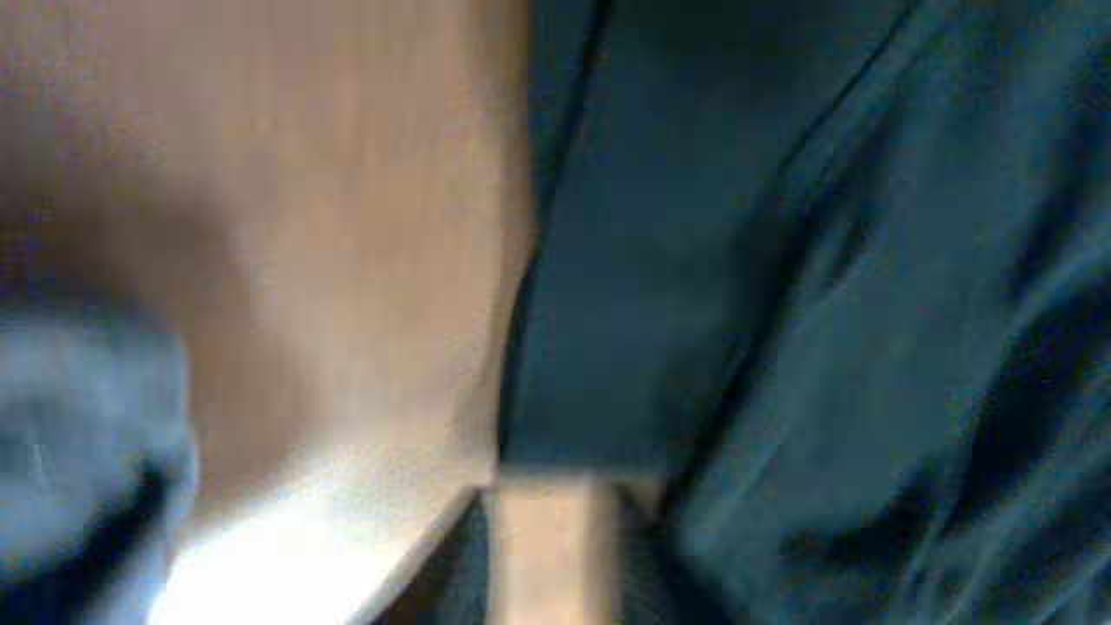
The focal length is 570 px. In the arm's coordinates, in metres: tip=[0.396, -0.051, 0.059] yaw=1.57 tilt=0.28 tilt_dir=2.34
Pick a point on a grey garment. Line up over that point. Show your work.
Grey garment: at (98, 452)
Where the gripper would land: (505, 370)
Offset right in the picture: about -0.091 m
Offset up in the picture: about -0.004 m
Picture right, in the arm's axes = (cos(yaw), sin(yaw)) = (cos(1.57), sin(1.57)) = (0.001, 1.000)
Picture up, in the arm's axes = (-sin(yaw), cos(yaw)) = (-1.000, 0.001)
Move = offset right * picture right + offset up * picture up = -0.091 * (0.001, 1.000) + (-0.004) * (-1.000, 0.001) = (0.004, -0.091) m
Goal = tip + move = (0.396, -0.051) + (0.004, -0.091) = (0.400, -0.142) m
Distance to move = sqrt(0.004^2 + (-0.091)^2) = 0.091 m
Lined up to begin with (within 0.02 m)? 0.091 >= 0.02, so no
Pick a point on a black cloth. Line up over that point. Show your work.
Black cloth: at (811, 327)
Where the gripper would land: (505, 370)
Offset right in the picture: about 0.091 m
Offset up in the picture: about 0.010 m
Picture right, in the arm's axes = (cos(yaw), sin(yaw)) = (cos(1.57), sin(1.57)) = (0.001, 1.000)
Picture up, in the arm's axes = (-sin(yaw), cos(yaw)) = (-1.000, 0.001)
Move = offset right * picture right + offset up * picture up = 0.091 * (0.001, 1.000) + 0.010 * (-1.000, 0.001) = (-0.010, 0.091) m
Goal = tip + move = (0.396, -0.051) + (-0.010, 0.091) = (0.386, 0.040) m
Distance to move = sqrt((-0.010)^2 + 0.091^2) = 0.092 m
Lined up to begin with (within 0.02 m)? 0.092 >= 0.02, so no
